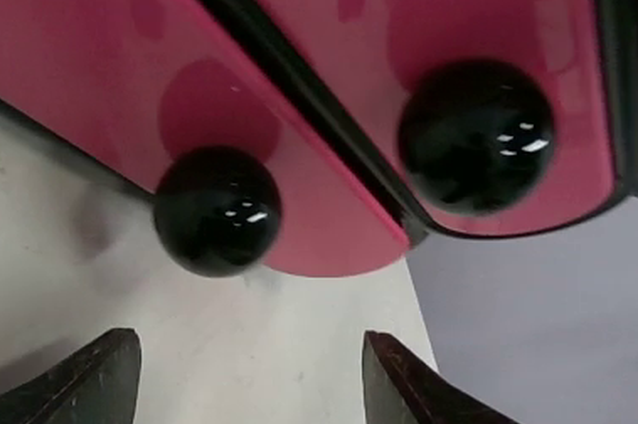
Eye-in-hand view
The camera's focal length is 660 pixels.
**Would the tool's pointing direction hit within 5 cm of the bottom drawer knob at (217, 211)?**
yes

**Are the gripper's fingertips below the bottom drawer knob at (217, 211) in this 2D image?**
yes

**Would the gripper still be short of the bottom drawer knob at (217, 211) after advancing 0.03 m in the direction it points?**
no

